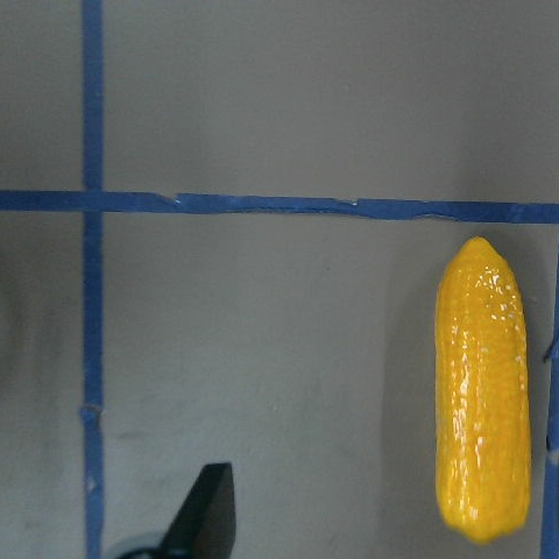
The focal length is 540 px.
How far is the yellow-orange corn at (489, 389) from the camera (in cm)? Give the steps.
Actual span ≈ 4.0 cm
Opposite edges: (436, 390), (526, 389)
Span in pixels = √((526 − 436)² + (390 − 389)²) = 90 px
Depth = focal length × actual span / span in pixels = 540 × 4.0 / 90 = 24.0 cm
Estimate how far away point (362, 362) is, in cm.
27.2
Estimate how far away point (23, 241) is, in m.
0.267
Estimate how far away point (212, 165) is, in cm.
26.4
